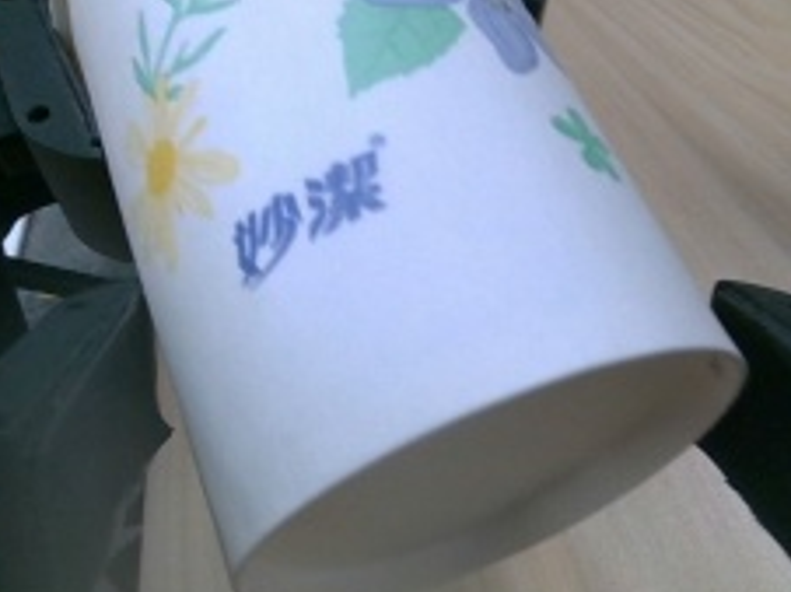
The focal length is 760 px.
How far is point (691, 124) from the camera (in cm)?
25.1
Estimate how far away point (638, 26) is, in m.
0.303
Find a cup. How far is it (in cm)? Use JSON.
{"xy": [449, 355], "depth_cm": 5.8}
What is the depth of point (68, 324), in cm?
8.5
